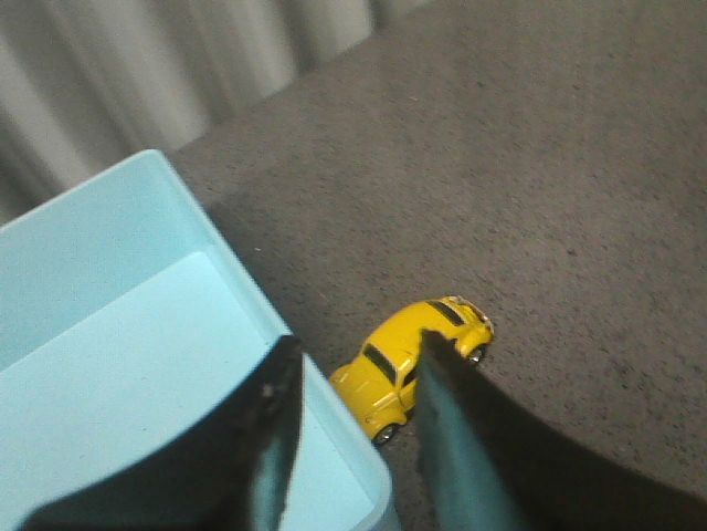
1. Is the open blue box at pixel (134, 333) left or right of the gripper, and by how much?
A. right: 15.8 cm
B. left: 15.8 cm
B
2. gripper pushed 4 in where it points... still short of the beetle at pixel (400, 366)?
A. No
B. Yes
B
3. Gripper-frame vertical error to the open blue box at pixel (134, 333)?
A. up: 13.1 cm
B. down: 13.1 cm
B
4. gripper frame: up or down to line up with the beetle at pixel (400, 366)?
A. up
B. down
B
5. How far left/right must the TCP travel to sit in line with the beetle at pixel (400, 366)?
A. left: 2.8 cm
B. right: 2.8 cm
B
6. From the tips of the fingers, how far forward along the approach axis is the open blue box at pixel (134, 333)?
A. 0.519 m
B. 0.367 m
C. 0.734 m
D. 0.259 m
D
